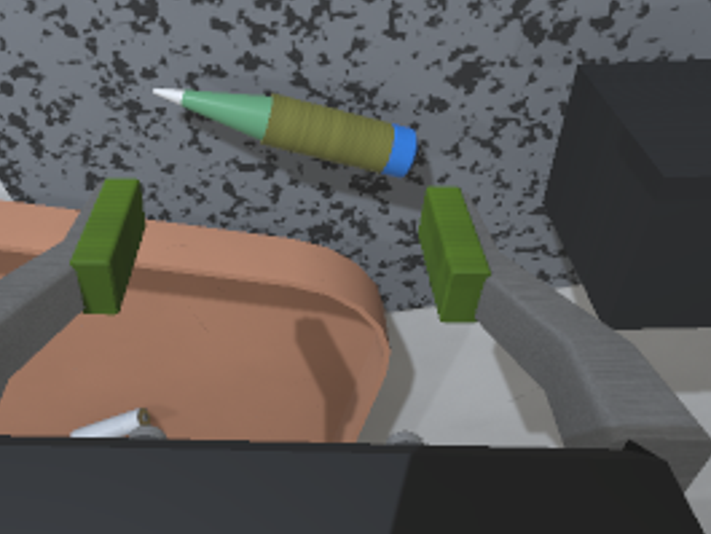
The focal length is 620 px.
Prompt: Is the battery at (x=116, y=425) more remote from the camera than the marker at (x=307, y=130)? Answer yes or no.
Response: Yes

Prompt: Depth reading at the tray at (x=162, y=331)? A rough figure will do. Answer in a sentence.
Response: It's about 28 cm away.

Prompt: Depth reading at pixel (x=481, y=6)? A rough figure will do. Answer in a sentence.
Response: The depth is 18 cm.

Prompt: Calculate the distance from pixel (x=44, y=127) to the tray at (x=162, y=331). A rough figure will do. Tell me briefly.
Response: 11 cm

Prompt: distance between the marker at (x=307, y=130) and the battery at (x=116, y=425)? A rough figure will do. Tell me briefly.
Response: About 20 cm apart.

